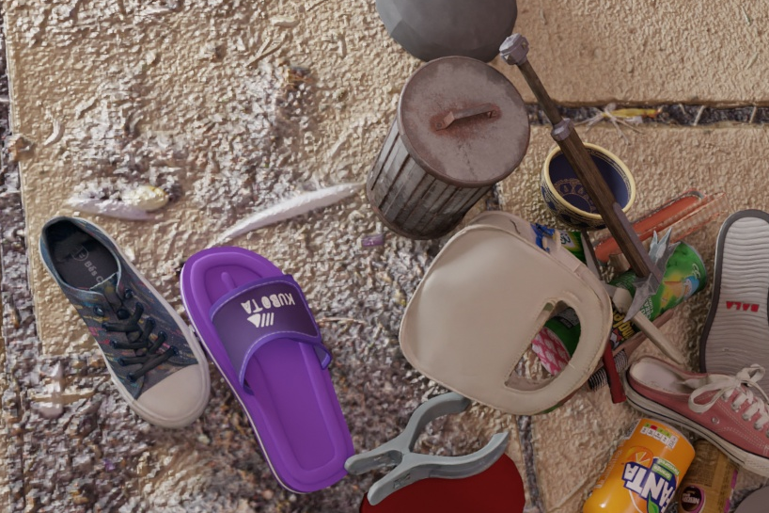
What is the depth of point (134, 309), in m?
0.779
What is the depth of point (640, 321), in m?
0.942
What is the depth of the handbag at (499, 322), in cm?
90.5
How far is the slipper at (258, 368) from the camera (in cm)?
84.7
